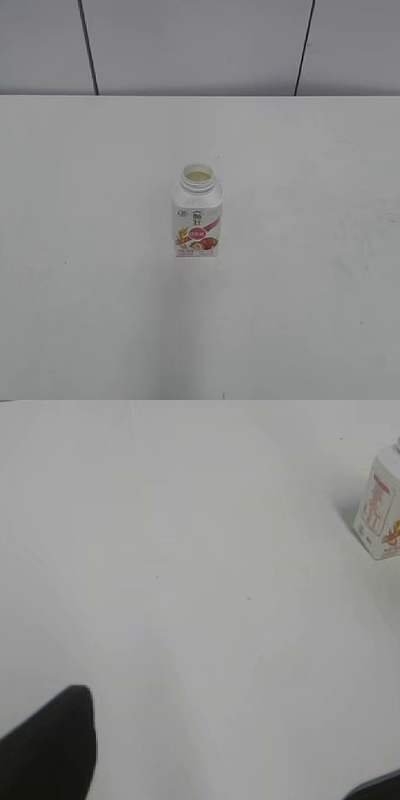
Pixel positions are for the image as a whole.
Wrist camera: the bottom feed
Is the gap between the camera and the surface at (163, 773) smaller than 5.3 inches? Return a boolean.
false
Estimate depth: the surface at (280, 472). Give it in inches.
about 18.8 inches
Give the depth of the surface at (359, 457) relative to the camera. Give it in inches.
about 19.4 inches
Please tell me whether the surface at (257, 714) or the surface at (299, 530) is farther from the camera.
the surface at (299, 530)
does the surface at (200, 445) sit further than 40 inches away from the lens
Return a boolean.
false
